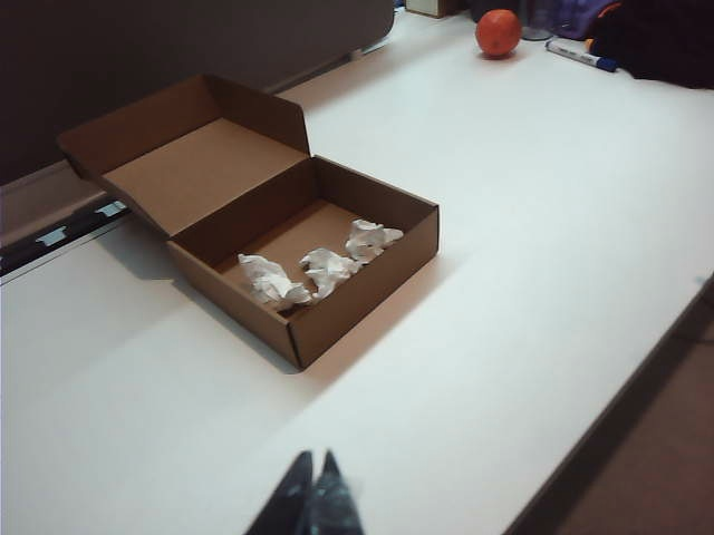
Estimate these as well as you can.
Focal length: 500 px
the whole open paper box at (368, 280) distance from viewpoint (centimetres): 46.4
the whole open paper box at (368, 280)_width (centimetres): 22.3
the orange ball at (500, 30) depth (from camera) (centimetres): 86.7
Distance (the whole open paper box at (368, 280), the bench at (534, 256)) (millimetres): 186
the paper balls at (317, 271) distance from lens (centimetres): 51.2
